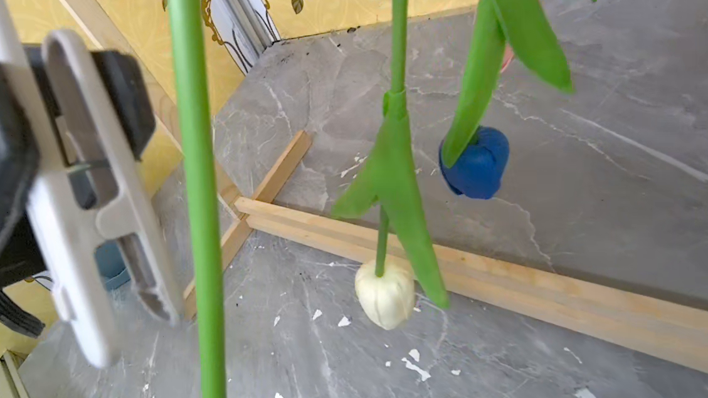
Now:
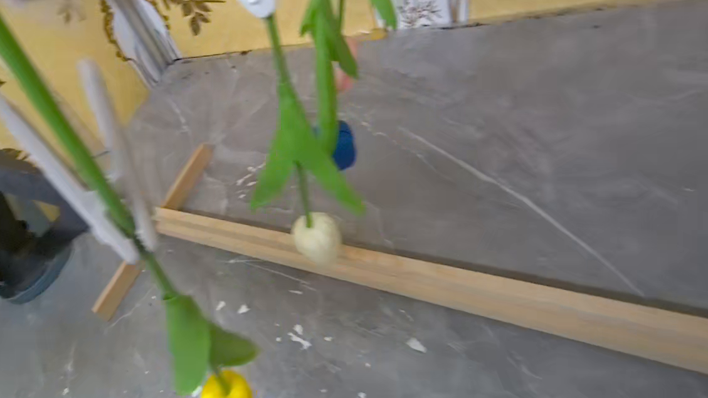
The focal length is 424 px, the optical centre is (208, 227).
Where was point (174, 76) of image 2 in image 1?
[272, 58]
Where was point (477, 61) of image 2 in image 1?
[685, 19]
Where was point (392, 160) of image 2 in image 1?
[552, 151]
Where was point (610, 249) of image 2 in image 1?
out of view
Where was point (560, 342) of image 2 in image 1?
out of view
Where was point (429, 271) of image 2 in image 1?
[619, 302]
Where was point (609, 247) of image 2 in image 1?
out of view
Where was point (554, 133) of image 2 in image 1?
out of view
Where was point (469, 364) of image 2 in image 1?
out of view
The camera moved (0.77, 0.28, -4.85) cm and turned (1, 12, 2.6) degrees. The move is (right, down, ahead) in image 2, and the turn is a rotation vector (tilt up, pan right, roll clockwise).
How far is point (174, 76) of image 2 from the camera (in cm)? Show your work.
Same point in image 1: (272, 58)
Lens distortion: small, but non-square pixels can throw off triangulation
Estimated depth ~ 85.6 cm
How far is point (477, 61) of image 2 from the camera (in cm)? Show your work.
Same point in image 1: (685, 19)
Lens distortion: small, but non-square pixels can throw off triangulation
Estimated depth ~ 50.0 cm
